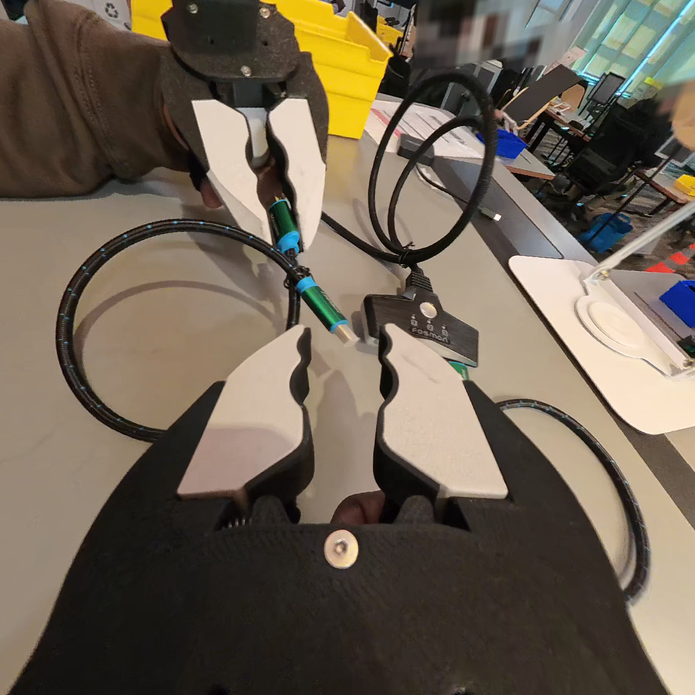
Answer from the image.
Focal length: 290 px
i need the depth for the spot at pixel x=212, y=45
Report lengths in mm.
Answer:
about 165 millimetres
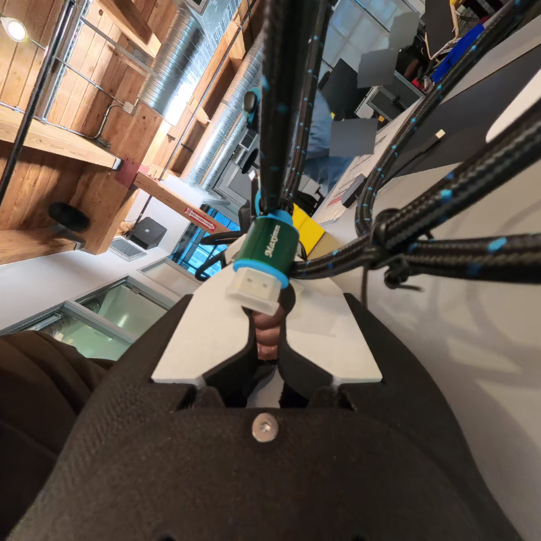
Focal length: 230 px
i need the depth for the spot at pixel x=205, y=13
Report lengths in mm.
Answer:
about 1878 millimetres
